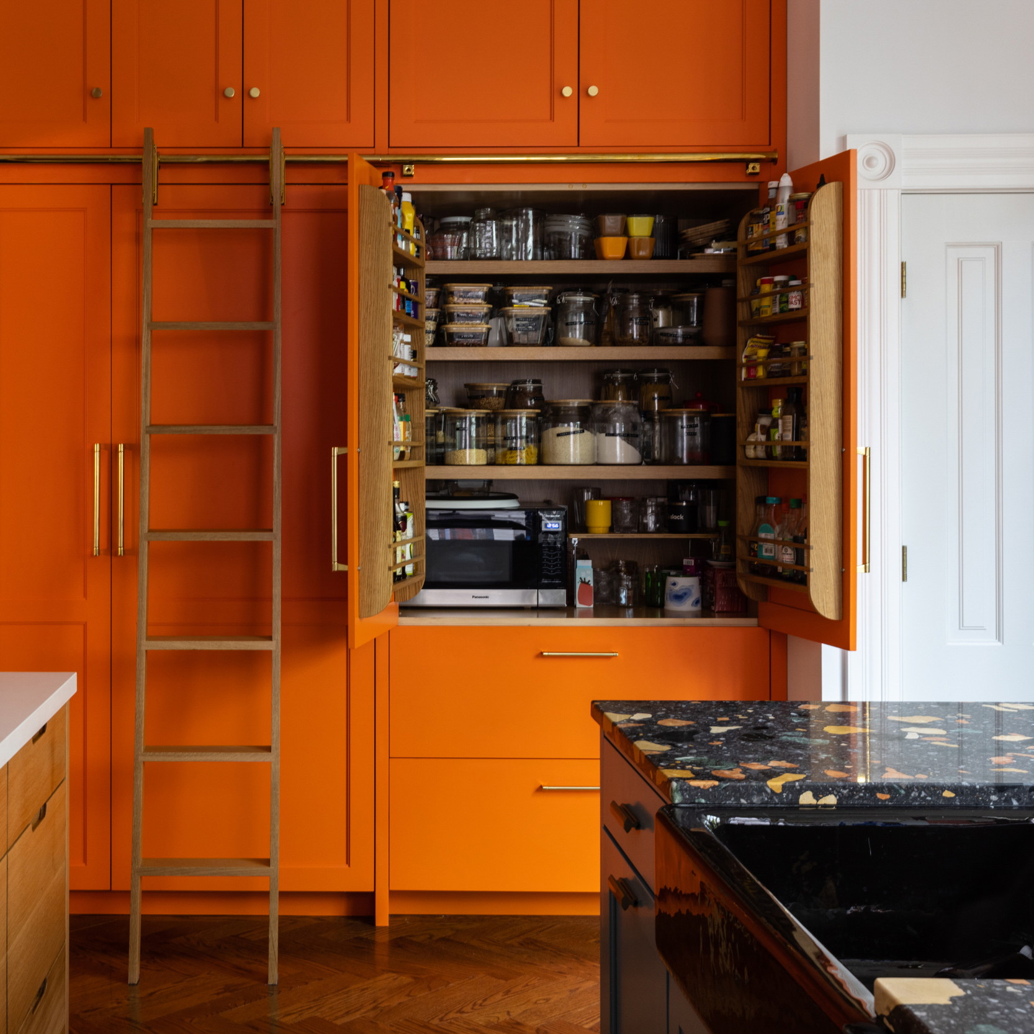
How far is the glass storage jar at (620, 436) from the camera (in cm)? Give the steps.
Edge pixels: (617, 400), (617, 464)
Real span ≈ 20.2 cm
Span in the image = 464 − 400 = 64 px
Focal length ≈ 910 px
Distance from the camera = focal length × real span ÷ span in the image = 910 × 20.2 ÷ 64 = 287.2 cm
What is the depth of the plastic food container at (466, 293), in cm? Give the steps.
Edge pixels: (442, 293), (490, 293)
Real span ≈ 14.7 cm
Span in the image = 490 − 442 = 48 px
Distance from the camera = focal length × real span ÷ span in the image = 910 × 14.7 ÷ 48 = 278.7 cm
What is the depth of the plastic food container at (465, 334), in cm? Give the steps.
Edge pixels: (440, 329), (491, 329)
Real span ≈ 15.7 cm
Span in the image = 491 − 440 = 51 px
Distance from the camera = focal length × real span ÷ span in the image = 910 × 15.7 ÷ 51 = 280.1 cm
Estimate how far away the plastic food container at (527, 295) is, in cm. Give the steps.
Edge pixels: (503, 296), (550, 296)
Real span ≈ 14.5 cm
Span in the image = 550 − 503 = 47 px
Distance from the camera = focal length × real span ÷ span in the image = 910 × 14.5 ÷ 47 = 280.7 cm
